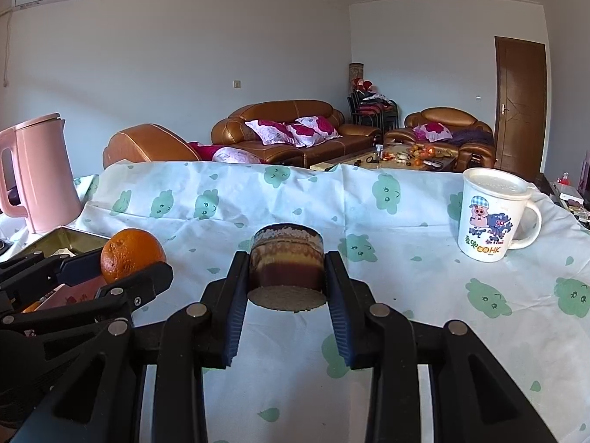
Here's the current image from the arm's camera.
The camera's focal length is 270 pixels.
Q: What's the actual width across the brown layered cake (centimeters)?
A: 3.0 cm.
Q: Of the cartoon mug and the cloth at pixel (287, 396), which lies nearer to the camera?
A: The cloth.
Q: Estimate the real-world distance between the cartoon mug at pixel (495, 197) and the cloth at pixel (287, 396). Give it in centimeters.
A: 27.5 cm.
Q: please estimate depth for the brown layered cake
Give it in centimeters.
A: 9.7 cm.
